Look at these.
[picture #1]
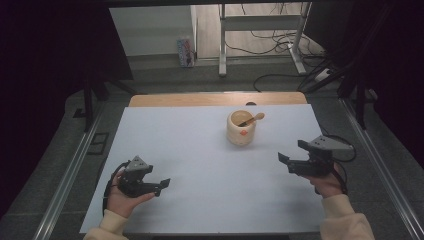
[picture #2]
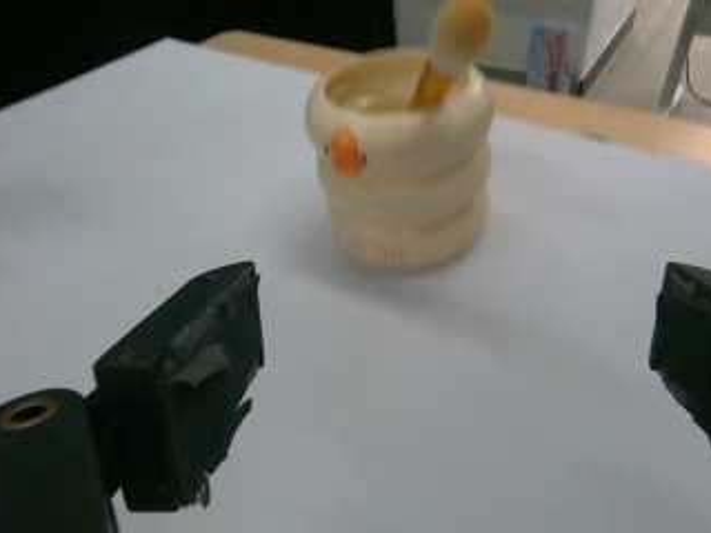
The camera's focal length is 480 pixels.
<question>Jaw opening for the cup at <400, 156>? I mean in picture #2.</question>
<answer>about 9.2 cm</answer>
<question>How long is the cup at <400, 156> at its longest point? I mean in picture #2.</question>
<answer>about 12.9 cm</answer>
